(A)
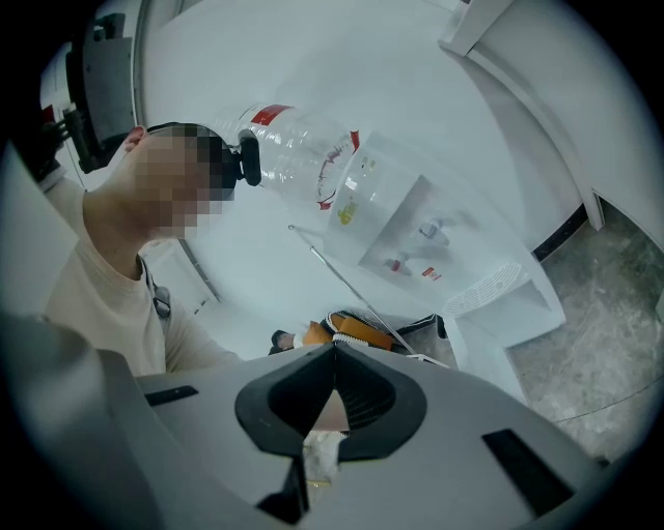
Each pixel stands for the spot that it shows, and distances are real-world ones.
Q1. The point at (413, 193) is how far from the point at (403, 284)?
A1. 0.244m.

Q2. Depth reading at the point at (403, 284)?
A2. 0.393m.

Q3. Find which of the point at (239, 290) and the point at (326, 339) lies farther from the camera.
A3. The point at (239, 290).

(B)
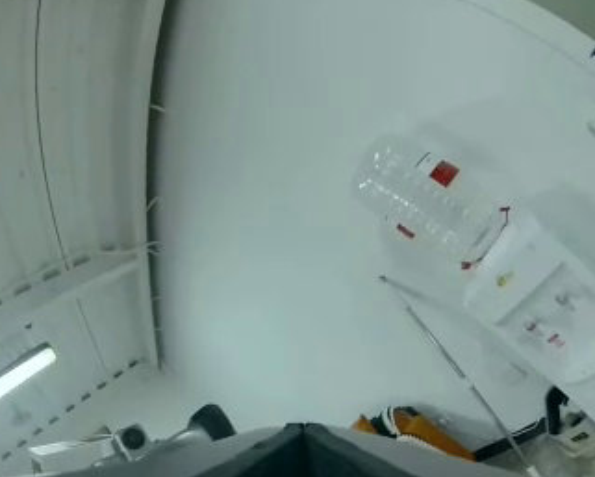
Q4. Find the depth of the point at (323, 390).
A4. 1.593m.

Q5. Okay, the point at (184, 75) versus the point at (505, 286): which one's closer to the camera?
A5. The point at (505, 286).

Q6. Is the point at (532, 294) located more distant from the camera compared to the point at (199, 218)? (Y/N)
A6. N.

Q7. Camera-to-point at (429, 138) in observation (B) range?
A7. 0.901m.

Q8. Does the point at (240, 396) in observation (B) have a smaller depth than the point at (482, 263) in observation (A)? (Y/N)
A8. N.

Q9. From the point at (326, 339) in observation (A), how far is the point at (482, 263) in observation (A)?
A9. 1.092m.

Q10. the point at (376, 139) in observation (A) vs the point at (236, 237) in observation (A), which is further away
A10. The point at (236, 237) in observation (A).

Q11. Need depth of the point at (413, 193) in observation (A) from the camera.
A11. 0.225m.

